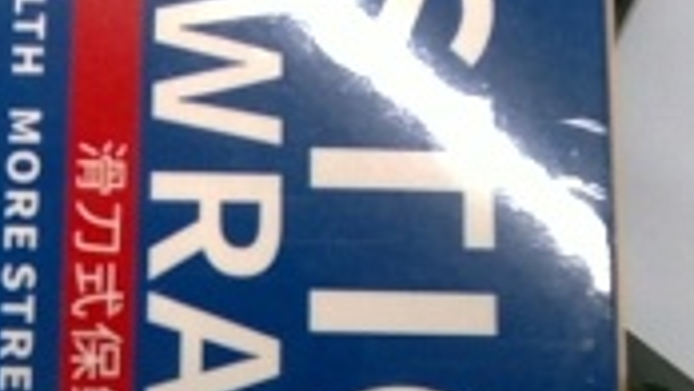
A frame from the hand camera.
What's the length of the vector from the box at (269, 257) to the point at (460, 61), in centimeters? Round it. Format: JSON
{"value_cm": 2}
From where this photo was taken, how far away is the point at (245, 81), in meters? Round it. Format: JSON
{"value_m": 0.07}
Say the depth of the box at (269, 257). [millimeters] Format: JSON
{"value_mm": 68}
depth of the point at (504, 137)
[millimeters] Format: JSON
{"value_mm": 74}
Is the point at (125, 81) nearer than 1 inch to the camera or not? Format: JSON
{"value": false}
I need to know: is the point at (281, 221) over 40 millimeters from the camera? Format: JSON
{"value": true}
